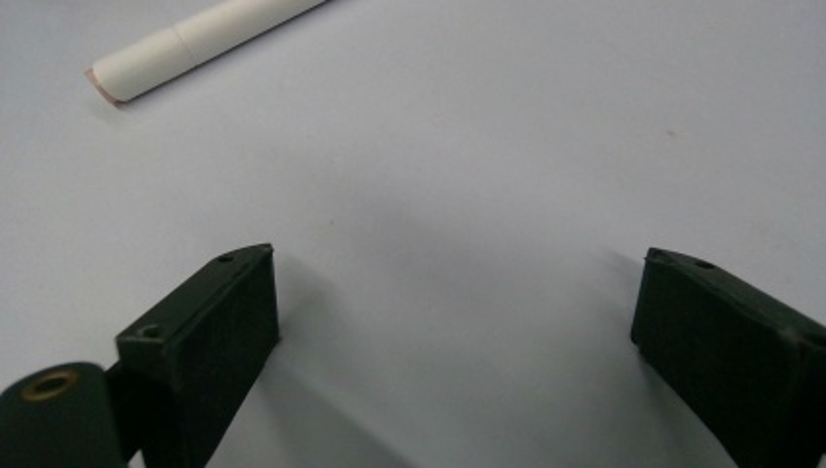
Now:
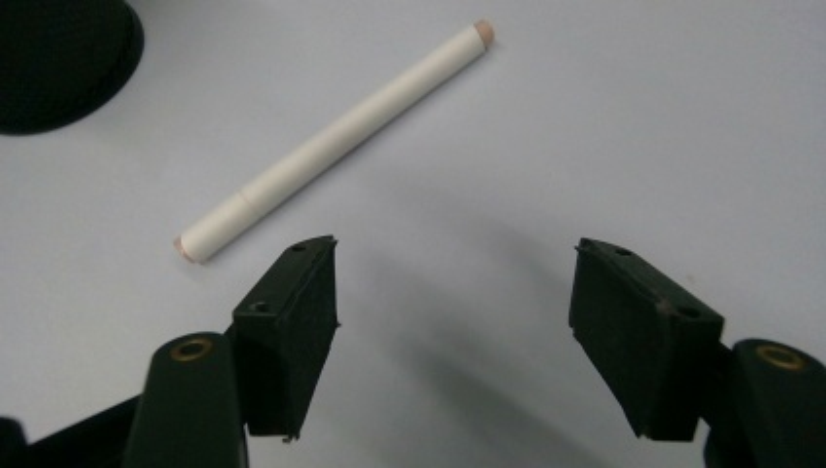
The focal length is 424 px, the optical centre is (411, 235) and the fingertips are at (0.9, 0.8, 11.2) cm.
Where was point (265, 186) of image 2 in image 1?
[204, 27]
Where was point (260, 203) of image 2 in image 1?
[198, 47]
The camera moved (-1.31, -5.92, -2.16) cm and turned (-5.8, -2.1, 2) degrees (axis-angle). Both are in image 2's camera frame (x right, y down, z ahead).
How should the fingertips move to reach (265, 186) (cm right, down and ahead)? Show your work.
In image 1: (204, 27)
Lens distortion: small
Corrected for the turn = (204, 27) rotated by (5.8, 2.1, -2) degrees = (204, -17)
Disparity in y = -17 - 186 = -203 px
Pixels from centre = -17 - 235 = -252 px
Depth = (focal length * move down - pixels from centre * move ahead) / disparity = (424 * (-5.92) - (-252) * (-2.16)) / (-203) = (-2510.08 - 544.32) / (-203) = -3054.4 / (-203) = 15.0 cm
Right of the camera = (x - centre x) * depth / focal length = (265 - 411) * 15.0 / 424 = -5.2 cm
Down from the camera = (y - centre y) * depth / focal length = (186 - 235) * 15.0 / 424 = -1.7 cm
From the fingertips = (right, down, depth) - fingertips = (-5.2, -1.7, 15.0) - (0.9, 0.8, 11.2) = (-6.1, -2.5, 3.8) cm
Between the fingers? no
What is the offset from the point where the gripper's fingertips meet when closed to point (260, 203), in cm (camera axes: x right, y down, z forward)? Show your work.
In image 1: (198, 47)
Lens distortion: small
Corrected for the turn = (198, 47) rotated by (5.8, 2.1, -2) degrees = (200, 5)
Disparity in y = 5 - 203 = -198 px
Pixels from centre = 5 - 235 = -230 px
Depth = (focal length * move down - pixels from centre * move ahead) / disparity = (424 * (-5.92) - (-230) * (-2.16)) / (-198) = (-2510.08 - 496.8) / (-198) = -3006.88 / (-198) = 15.2 cm
Right of the camera = (x - centre x) * depth / focal length = (260 - 411) * 15.2 / 424 = -5.4 cm
Down from the camera = (y - centre y) * depth / focal length = (203 - 235) * 15.2 / 424 = -1.1 cm
From the fingertips = (right, down, depth) - fingertips = (-5.4, -1.1, 15.2) - (0.9, 0.8, 11.2) = (-6.3, -1.9, 4.0) cm
Between the fingers? no
